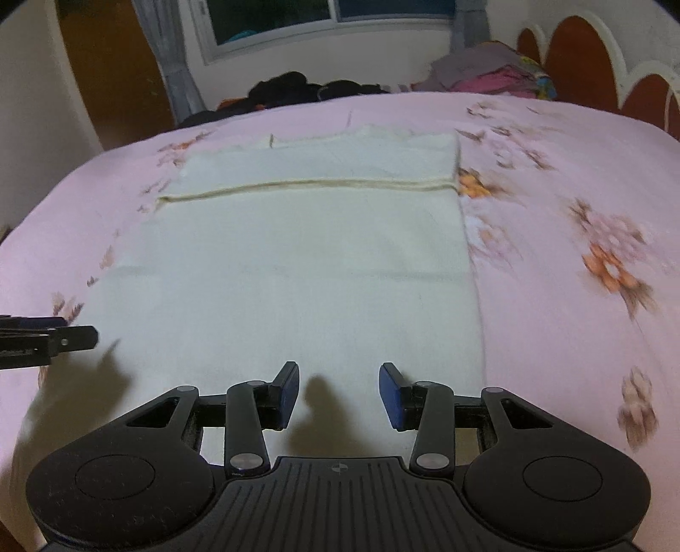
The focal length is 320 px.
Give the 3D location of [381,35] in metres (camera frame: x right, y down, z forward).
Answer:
(0.254, -1.603, 1.470)

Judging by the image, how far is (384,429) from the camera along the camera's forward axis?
0.484 ft

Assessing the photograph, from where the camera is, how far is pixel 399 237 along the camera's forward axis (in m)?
0.245

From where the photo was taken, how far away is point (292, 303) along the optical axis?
20.9 cm

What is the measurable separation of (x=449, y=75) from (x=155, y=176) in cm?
148.6

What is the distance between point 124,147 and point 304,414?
91.9 cm

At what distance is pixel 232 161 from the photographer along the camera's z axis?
1.391 feet

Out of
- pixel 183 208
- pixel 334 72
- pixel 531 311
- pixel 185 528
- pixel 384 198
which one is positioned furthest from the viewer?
pixel 334 72

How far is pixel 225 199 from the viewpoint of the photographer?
1.099 feet

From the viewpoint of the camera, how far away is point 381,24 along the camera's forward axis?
142.6 centimetres

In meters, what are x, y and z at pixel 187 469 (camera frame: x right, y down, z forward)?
(-0.030, 0.035, 0.050)

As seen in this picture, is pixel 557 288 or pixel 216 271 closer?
pixel 557 288

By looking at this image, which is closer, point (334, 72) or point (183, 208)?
point (183, 208)

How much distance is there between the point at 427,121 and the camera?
453mm

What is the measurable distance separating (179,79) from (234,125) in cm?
169.9

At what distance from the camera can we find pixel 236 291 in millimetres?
223

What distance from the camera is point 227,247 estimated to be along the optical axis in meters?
0.263

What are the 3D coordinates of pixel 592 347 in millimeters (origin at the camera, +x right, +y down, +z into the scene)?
(168, 36, 158)

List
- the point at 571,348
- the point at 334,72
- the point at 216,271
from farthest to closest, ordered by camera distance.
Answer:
1. the point at 334,72
2. the point at 216,271
3. the point at 571,348

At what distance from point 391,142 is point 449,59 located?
1.550m

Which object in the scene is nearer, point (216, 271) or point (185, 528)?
point (185, 528)

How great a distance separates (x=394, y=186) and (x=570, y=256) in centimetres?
18.2

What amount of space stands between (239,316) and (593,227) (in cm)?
33.3
